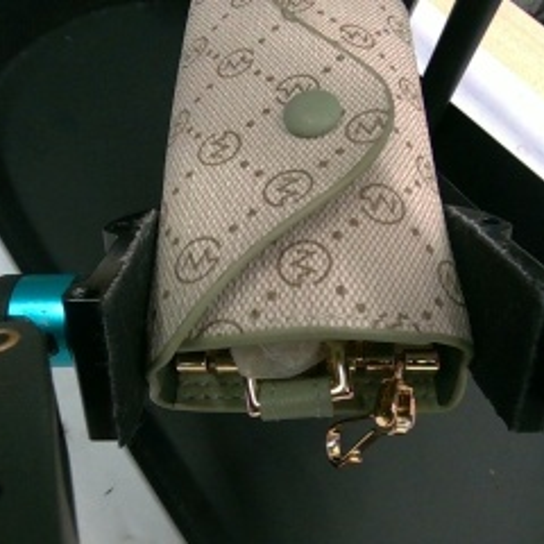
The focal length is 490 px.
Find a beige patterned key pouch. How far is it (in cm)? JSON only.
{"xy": [307, 300], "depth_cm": 8.0}
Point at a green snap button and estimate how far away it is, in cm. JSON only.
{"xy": [313, 109], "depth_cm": 9.3}
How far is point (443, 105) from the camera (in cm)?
17.0
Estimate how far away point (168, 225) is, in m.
0.093
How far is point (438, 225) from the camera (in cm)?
9.2
